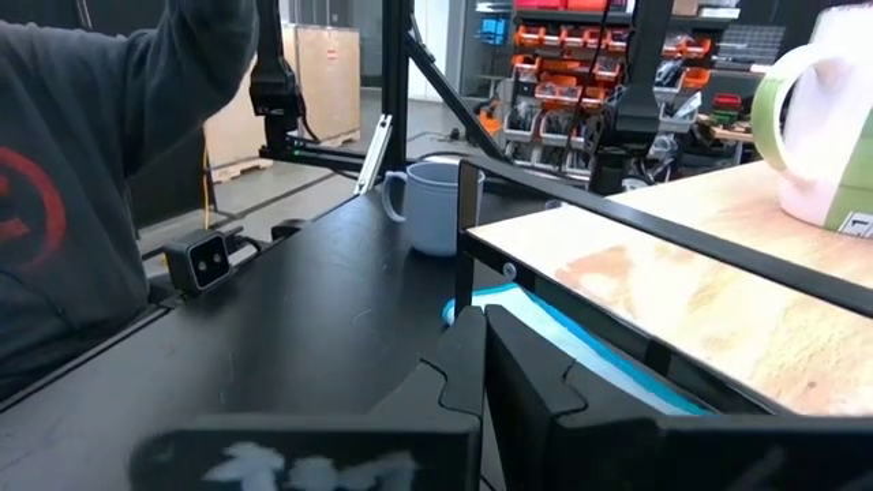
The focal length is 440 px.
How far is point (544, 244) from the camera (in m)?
0.197
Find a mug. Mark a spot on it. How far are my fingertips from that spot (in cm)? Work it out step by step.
Where the fingertips would meet: at (481, 321), depth: about 10.9 cm
Mug: at (428, 217), depth: about 47.1 cm
Ahead = object depth - fingertip depth = 47.1 - 10.9 = 36.2 cm
Right of the fingertips: about -2.1 cm
Down from the fingertips: about -4.9 cm
Total distance = sqrt(ahead^2 + right^2 + down^2) = sqrt(36.2^2 + (-2.1)^2 + (-4.9)^2) = 36.6 cm
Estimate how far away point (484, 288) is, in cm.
45.1
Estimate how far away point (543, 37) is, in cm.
205.7
